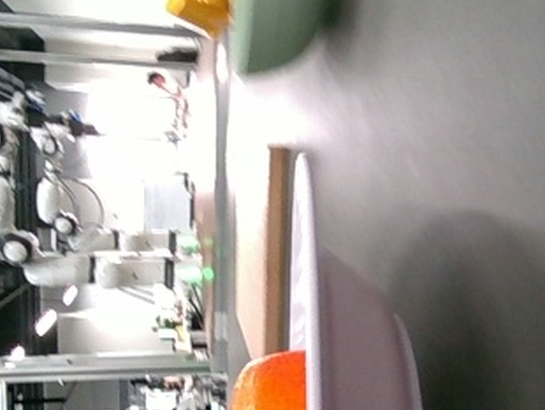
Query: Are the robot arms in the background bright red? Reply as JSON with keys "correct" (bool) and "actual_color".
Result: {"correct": false, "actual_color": "mostly white"}
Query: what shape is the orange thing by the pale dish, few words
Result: rounded, only partly in view
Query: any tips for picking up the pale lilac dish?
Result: Grip it by the rim and keep it level so nothing in it spills or rolls out.
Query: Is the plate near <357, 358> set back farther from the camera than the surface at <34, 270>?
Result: No.
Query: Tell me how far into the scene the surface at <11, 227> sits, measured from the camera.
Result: 264.4 cm.
